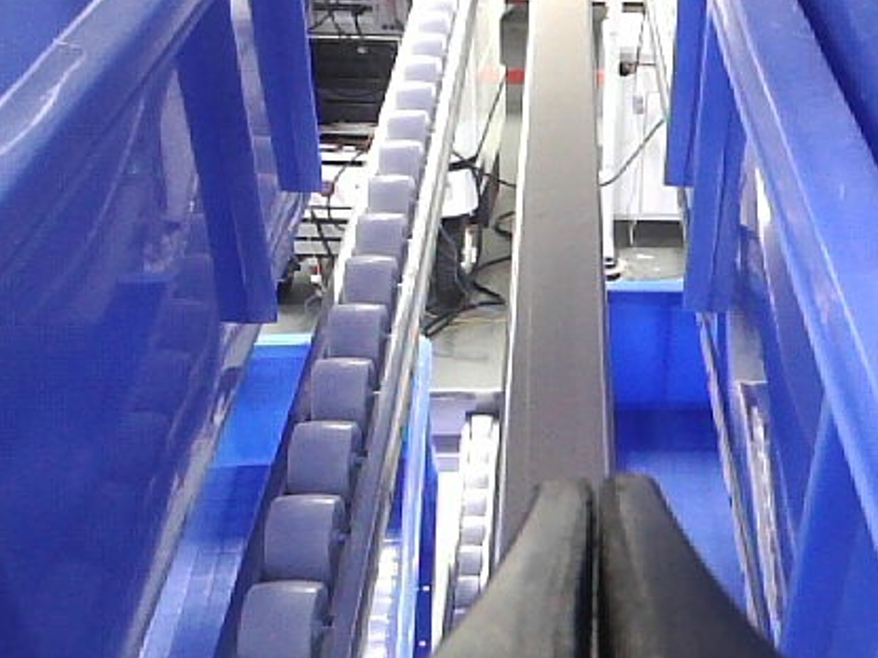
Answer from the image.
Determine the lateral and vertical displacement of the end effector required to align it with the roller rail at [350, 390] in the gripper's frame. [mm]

left by 89 millimeters / down by 108 millimeters

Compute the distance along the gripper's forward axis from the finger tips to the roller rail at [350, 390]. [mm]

approximately 260 millimeters

